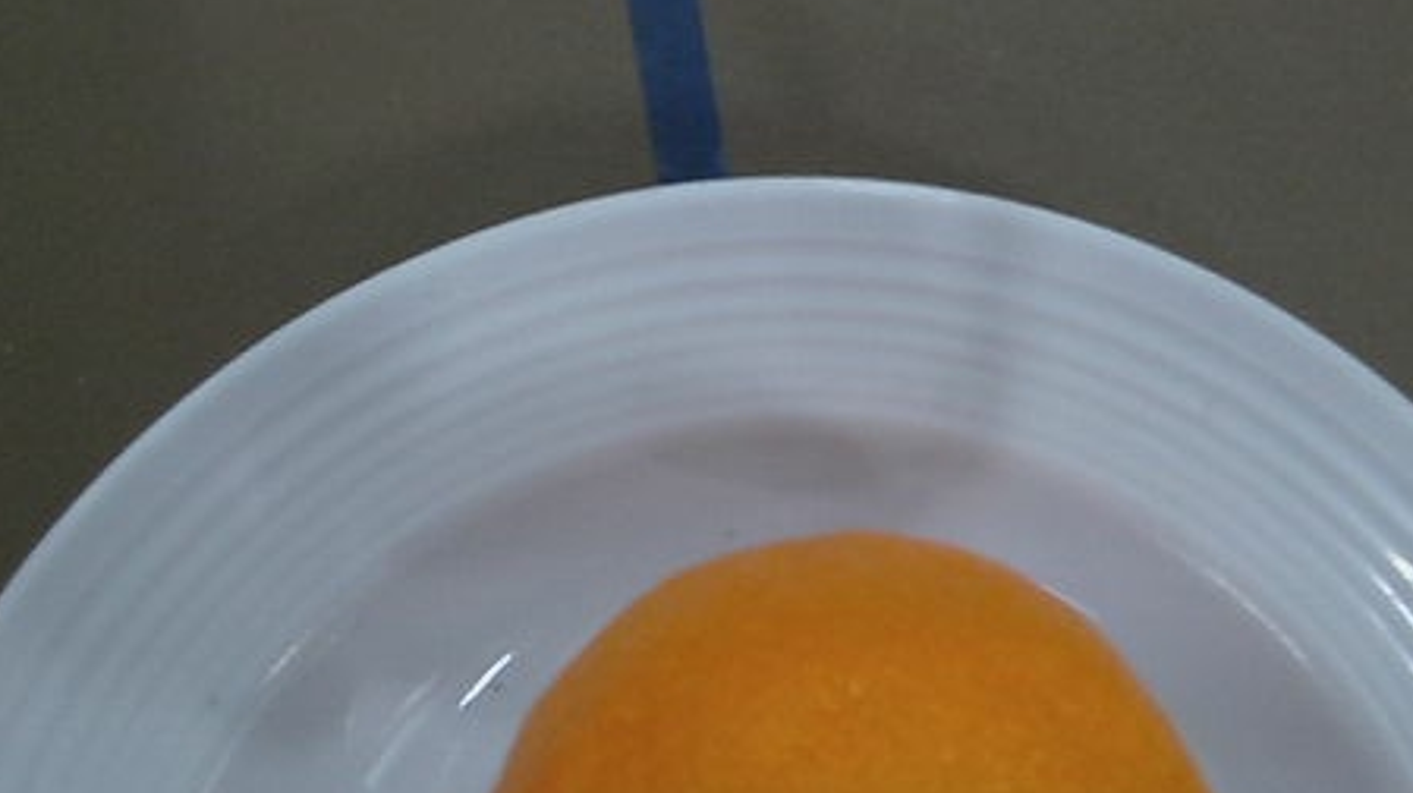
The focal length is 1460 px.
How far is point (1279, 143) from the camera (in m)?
0.21
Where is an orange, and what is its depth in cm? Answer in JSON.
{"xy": [841, 759], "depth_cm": 14.0}
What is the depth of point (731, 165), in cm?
20.7
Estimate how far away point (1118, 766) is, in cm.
14.7
